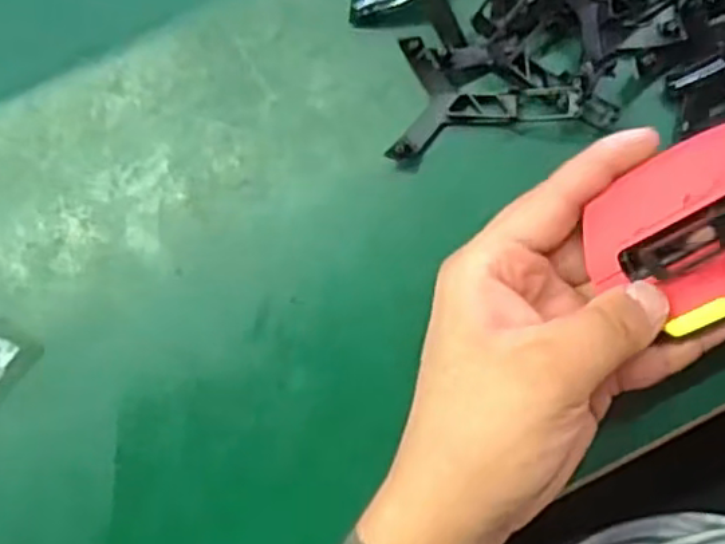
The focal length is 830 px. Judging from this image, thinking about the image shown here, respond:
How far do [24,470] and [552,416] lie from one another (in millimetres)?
225

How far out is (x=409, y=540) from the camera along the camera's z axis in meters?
0.283

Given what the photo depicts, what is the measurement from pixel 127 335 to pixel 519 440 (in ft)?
0.583

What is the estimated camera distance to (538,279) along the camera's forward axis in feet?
0.987

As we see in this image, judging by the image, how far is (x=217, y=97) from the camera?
361 mm

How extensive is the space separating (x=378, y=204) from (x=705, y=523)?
0.228 m

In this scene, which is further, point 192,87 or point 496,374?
point 192,87

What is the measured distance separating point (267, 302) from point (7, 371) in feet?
0.349

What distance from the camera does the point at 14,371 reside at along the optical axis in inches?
14.44

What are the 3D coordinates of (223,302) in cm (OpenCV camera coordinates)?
(-5.6, 1.2, 36.0)

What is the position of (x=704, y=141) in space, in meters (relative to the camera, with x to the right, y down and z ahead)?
(0.126, -0.048, 0.292)

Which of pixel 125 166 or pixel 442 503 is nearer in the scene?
pixel 442 503

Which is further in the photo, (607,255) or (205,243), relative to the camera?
(205,243)

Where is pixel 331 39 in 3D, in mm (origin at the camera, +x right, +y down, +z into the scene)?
(-12, -98, 355)

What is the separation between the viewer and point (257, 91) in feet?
1.176

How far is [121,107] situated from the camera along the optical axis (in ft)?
1.198

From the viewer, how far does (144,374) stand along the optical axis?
362mm

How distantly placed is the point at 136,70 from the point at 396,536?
8.61 inches

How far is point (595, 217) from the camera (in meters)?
0.299

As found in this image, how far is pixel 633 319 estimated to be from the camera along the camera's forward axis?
27.9 cm

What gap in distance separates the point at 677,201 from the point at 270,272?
0.168 m
